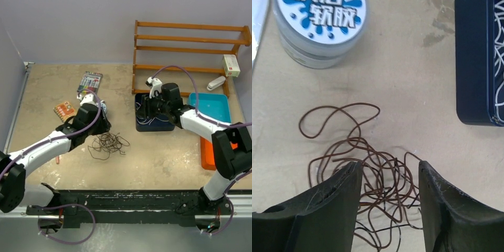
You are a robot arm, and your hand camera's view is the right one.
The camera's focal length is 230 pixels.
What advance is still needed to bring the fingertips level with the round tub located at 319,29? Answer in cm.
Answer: Approximately 7.1 cm
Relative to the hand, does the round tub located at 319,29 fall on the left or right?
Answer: Left
